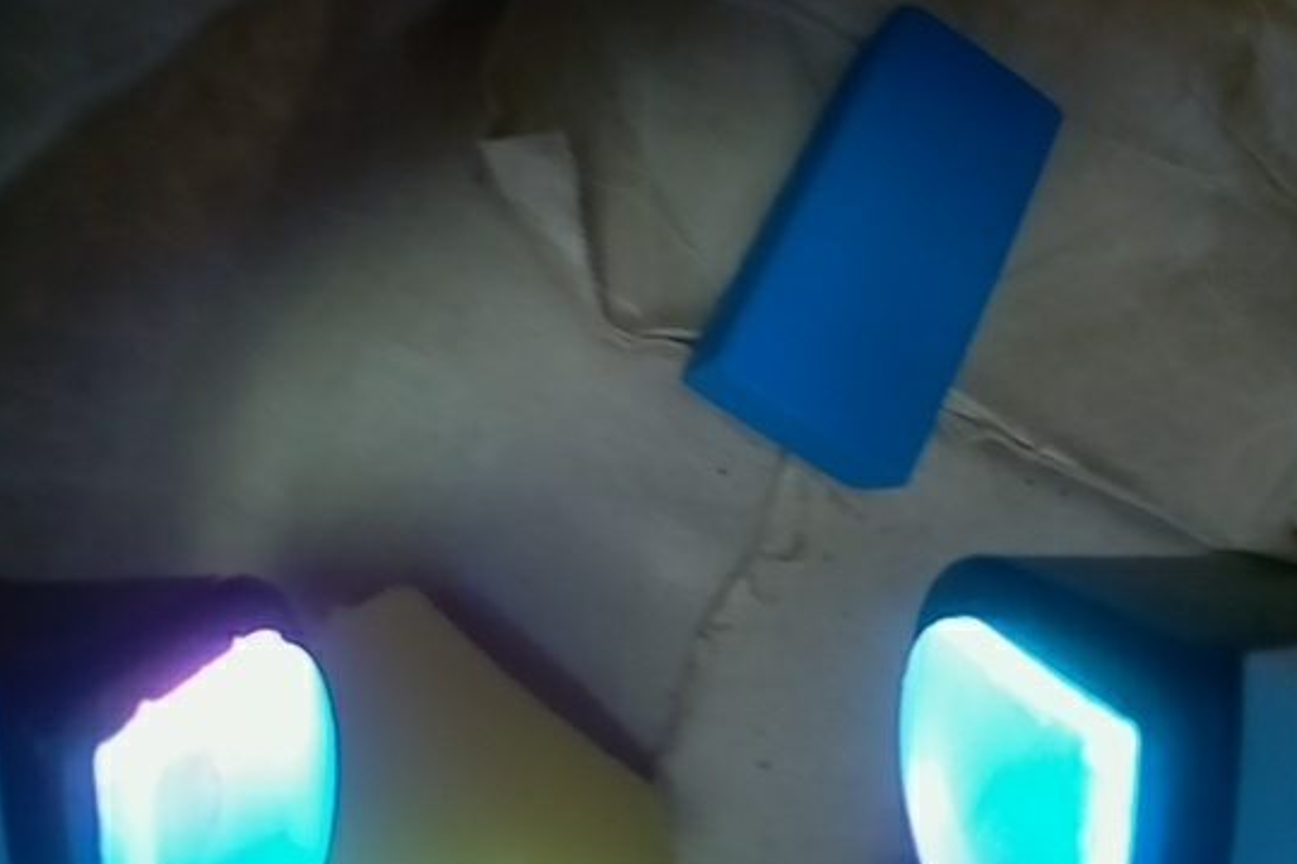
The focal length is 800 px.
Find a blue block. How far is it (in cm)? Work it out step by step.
Position in the image: (836, 340)
Opposite edges: (783, 193), (986, 304)
Size in pixels = √((986 − 783)² + (304 − 193)²) = 231 px
True size ≈ 3.0 cm
Depth = focal length × true size ÷ size in pixels = 800 × 3.0 ÷ 231 = 10.4 cm
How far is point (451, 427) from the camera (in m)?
0.116
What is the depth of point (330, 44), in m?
0.109
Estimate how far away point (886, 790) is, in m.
0.113
